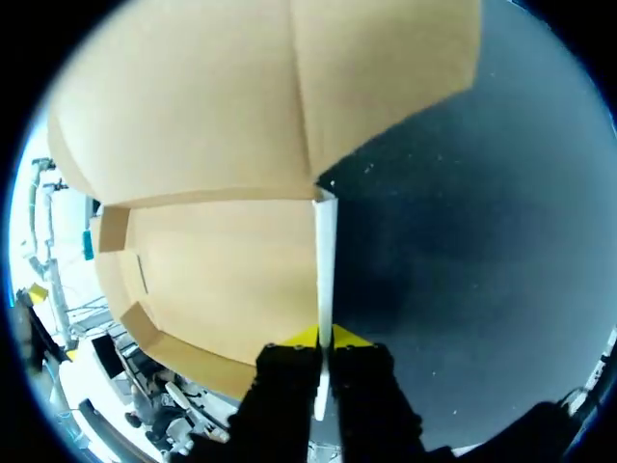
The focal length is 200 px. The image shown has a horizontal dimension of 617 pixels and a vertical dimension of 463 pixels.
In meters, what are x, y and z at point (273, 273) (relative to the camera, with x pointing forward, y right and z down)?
(0.120, -0.030, 0.015)

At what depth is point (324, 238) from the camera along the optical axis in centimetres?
7.2

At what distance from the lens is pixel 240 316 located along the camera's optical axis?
0.135m

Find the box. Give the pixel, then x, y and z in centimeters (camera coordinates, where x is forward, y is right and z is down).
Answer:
(223, 271), at (12.7, -6.9, 1.6)

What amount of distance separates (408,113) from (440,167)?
0.039 meters

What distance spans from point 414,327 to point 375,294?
0.110 feet

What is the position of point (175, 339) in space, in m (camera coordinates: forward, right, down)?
(0.161, -0.160, 0.099)

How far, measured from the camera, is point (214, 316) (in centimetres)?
14.0

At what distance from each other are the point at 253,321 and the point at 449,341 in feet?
0.448

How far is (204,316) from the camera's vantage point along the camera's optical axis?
0.468 ft

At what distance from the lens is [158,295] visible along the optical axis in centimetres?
15.0

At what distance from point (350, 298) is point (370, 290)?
1.3 cm

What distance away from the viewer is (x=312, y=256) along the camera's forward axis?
112 millimetres

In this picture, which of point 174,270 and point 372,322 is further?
point 174,270

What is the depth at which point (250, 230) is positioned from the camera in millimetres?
116

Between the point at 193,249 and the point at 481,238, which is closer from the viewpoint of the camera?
the point at 481,238

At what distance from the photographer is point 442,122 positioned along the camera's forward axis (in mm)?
88

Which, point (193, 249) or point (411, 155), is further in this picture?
point (193, 249)
